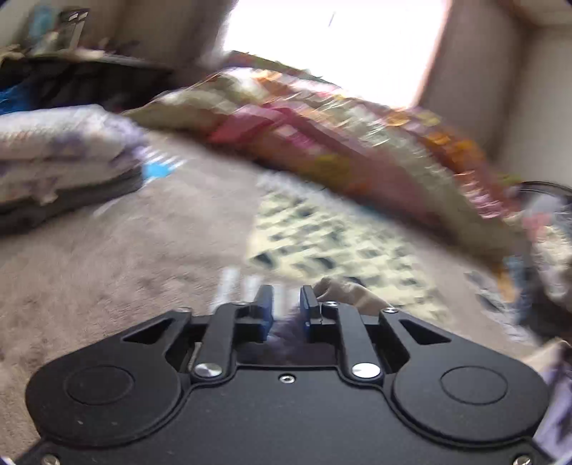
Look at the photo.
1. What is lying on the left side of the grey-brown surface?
A stack of folded cloth is lying on the left side of the surface.
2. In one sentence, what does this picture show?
It shows a black robotic gripper in front of a soft-looking surface covered with various patterned fabrics in a room with a bright window.
3. Please tell me the depth of the point at (107, 286) as seen from the camera. Answer in a sentence.
Its depth is about 0.176 m.
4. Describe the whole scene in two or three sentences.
A black two-fingered gripper reaches in from the bottom of the view over a wide grey-brown surface with bunched fabric between its fingers. Folded cloth is stacked on the left, and a patterned cream and dark piece lies in the middle, with a long heap of colourful floral fabric behind it. A bright window lights the room from the back.
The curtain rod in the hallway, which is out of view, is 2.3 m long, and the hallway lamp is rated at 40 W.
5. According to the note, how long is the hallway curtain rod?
The hallway curtain rod is 2.3 m long.
